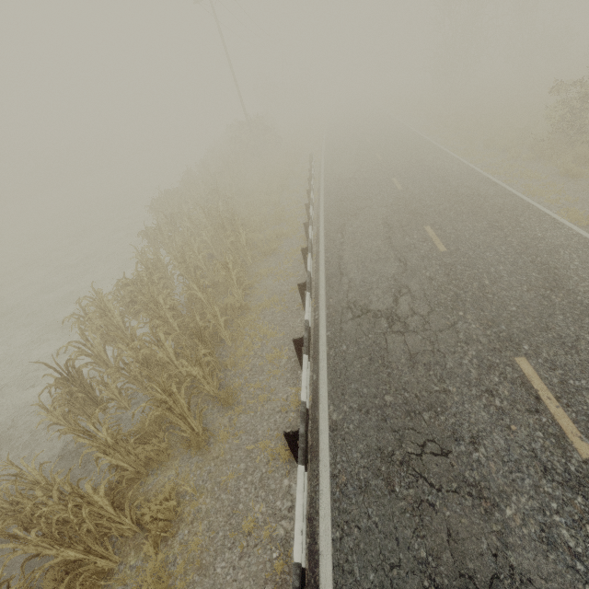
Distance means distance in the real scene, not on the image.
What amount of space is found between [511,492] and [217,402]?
5.21 meters

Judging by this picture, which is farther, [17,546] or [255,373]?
[255,373]

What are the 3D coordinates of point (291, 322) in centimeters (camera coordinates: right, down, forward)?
(-9, 77, 805)

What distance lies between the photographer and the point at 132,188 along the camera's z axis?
111ft

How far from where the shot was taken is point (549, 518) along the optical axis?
3592 mm

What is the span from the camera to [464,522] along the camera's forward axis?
12.3ft

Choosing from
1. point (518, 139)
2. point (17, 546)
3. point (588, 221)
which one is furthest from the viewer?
point (518, 139)

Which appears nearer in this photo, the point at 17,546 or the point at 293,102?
the point at 17,546

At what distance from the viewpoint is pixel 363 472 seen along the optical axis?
178 inches

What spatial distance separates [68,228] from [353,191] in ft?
78.5

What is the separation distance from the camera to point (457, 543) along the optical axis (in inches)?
142

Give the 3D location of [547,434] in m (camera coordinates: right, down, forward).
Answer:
(3.69, 2.05, 4.30)

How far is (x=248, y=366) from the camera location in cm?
709

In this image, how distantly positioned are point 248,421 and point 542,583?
4568 mm

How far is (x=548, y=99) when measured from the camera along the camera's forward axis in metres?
21.5

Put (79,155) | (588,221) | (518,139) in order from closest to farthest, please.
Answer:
(588,221) → (518,139) → (79,155)

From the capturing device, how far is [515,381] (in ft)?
16.5

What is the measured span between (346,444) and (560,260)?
704 centimetres

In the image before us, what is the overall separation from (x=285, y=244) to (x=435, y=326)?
282 inches

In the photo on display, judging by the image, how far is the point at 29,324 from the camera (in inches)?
480

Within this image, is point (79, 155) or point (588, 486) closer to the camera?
point (588, 486)
